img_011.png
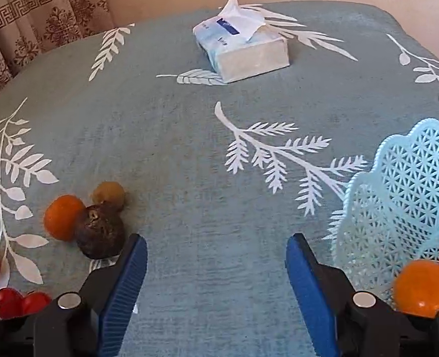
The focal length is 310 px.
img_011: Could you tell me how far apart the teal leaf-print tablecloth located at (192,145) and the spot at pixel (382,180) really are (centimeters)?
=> about 17.8 centimetres
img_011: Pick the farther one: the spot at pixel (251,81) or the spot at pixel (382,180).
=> the spot at pixel (251,81)
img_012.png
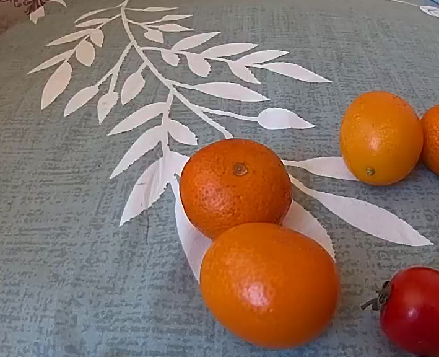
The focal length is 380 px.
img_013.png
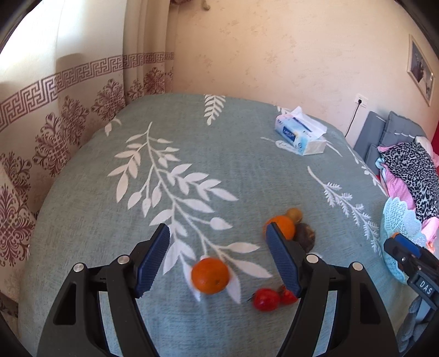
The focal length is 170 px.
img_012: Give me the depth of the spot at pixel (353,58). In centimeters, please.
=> about 24.0 centimetres
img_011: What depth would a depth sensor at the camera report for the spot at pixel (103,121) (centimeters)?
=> about 35.4 centimetres
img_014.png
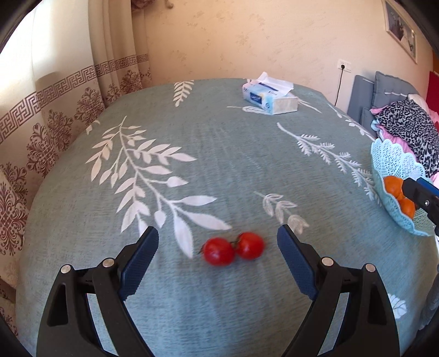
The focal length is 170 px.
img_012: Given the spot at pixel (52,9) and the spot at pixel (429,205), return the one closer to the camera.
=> the spot at pixel (429,205)
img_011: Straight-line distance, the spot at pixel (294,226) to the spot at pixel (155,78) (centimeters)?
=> about 29.2 centimetres
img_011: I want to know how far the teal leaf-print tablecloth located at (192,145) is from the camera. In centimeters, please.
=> about 29.6 centimetres
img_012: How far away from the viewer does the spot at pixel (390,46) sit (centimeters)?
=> about 25.3 centimetres
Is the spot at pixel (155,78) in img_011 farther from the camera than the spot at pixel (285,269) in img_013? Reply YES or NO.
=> YES
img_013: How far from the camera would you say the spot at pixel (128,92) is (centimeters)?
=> about 45.4 centimetres
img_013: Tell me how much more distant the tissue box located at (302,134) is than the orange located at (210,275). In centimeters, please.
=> about 20.8 centimetres
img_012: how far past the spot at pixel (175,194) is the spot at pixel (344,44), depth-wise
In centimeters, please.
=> about 9.4 centimetres
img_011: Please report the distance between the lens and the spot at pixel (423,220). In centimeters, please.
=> about 18.5 centimetres
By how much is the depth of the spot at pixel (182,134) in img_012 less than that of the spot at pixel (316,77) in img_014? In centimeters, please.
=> 78.5 centimetres
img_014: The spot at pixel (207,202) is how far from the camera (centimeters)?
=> about 19.7 centimetres
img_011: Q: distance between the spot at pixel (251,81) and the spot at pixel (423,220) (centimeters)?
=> about 24.6 centimetres
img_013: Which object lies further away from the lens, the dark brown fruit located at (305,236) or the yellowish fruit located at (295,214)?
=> the yellowish fruit
